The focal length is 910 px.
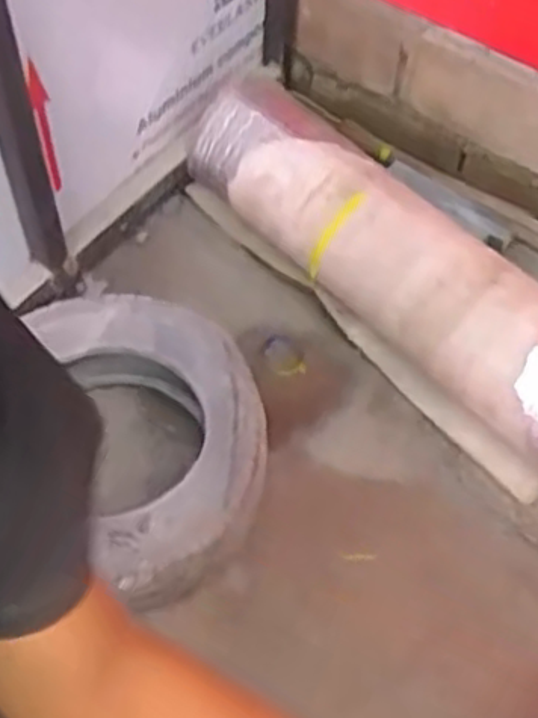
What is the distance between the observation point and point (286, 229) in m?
1.955

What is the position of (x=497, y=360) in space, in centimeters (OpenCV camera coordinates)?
(42.6, 0.3, 168.3)

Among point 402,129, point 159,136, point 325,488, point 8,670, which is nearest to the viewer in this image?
point 8,670

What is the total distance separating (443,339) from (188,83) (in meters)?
0.788

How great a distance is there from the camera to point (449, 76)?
2.025 meters

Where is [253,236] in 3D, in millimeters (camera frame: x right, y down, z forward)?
(-33, -265, 2023)

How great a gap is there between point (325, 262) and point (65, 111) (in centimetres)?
62.2

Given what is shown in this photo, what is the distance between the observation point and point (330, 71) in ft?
7.312

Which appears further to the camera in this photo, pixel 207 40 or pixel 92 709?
pixel 207 40

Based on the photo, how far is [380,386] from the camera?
1869 millimetres

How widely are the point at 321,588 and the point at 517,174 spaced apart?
1031 mm

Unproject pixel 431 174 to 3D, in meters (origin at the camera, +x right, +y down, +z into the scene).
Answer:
(0.386, -0.435, 2.180)

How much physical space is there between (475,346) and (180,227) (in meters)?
0.738

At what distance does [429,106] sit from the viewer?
213.3 centimetres

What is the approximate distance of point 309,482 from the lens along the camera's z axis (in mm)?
1827

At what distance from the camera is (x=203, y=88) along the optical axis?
2014 millimetres

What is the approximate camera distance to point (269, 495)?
1.813 m

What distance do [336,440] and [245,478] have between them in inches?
14.46

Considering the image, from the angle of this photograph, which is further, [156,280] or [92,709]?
[156,280]

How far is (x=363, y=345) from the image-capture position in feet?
6.305

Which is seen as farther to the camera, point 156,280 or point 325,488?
point 156,280

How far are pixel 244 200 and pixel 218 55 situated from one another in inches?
13.07

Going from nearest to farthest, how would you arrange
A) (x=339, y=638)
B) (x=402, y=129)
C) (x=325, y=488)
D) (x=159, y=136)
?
1. (x=339, y=638)
2. (x=325, y=488)
3. (x=159, y=136)
4. (x=402, y=129)
